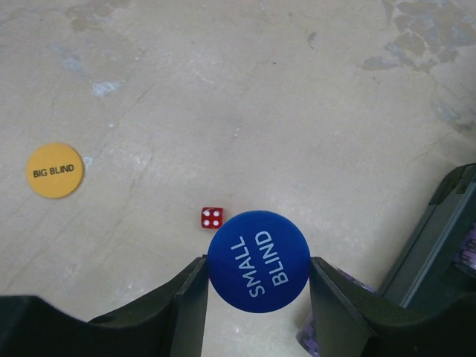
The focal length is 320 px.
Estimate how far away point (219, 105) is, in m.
0.289
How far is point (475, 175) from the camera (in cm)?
24.3
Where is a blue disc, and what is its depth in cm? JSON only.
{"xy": [258, 256], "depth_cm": 14.6}
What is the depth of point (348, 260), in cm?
28.6
